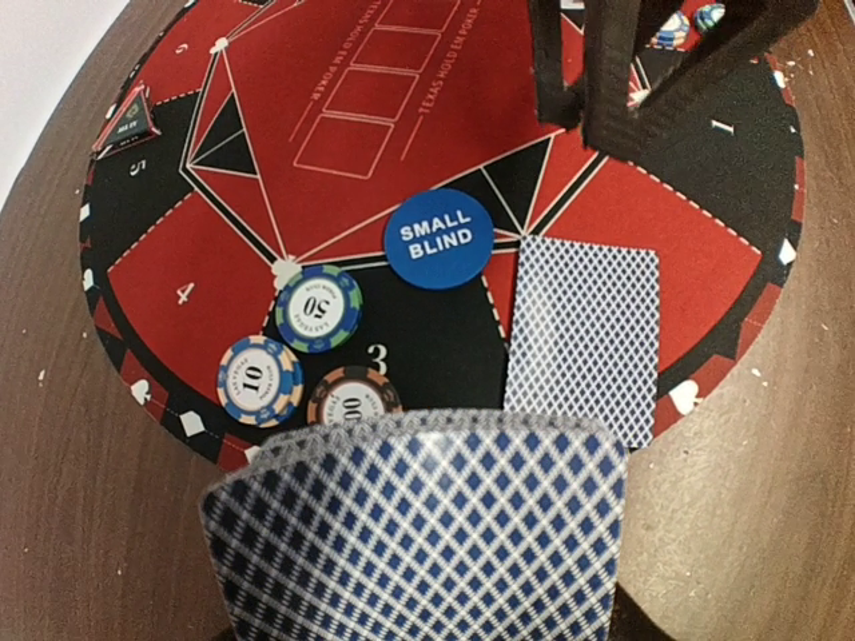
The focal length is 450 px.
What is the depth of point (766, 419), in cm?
16.2
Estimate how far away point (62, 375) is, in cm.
21.8
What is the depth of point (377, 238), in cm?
20.1
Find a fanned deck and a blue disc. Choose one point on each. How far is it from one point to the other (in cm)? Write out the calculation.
Fanned deck: at (428, 534), depth ≈ 6.2 cm
Blue disc: at (438, 238), depth ≈ 19.3 cm
Gap in the image plane ≈ 7.1 cm
Depth gap = 19.3 - 6.2 = 13.1 cm
Total distance = √(gap in the image plane² + depth gap²) = √(7.1² + 13.1²) = 14.9 cm
